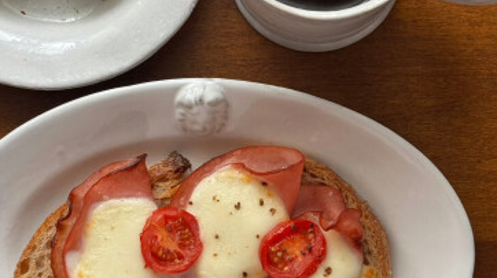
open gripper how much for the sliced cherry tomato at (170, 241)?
About 2.6 centimetres
